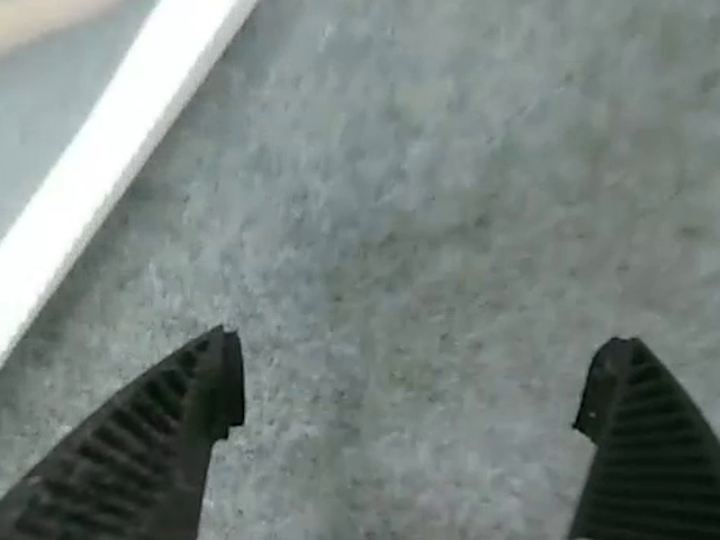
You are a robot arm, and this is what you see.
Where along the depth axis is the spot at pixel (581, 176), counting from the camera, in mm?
168 millimetres
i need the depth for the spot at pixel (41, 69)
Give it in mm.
147 millimetres
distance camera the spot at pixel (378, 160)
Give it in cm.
16.0 centimetres
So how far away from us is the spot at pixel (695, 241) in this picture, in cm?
17.3 centimetres
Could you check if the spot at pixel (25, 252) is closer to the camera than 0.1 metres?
No
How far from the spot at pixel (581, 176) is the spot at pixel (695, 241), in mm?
31 millimetres
